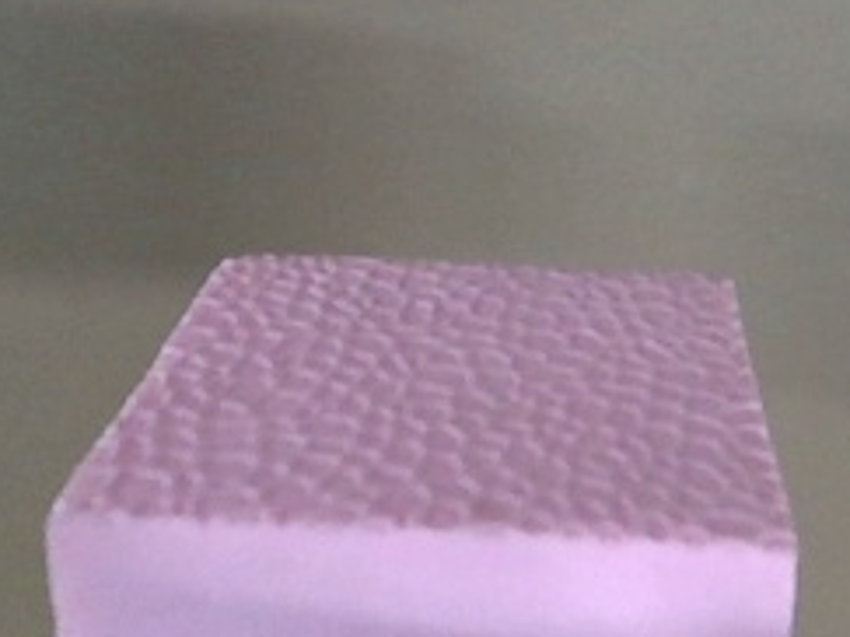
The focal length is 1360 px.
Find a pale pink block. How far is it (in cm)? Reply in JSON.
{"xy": [425, 540], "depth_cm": 10.4}
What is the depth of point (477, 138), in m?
0.31
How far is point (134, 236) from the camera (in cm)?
32.1
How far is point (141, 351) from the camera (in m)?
0.33
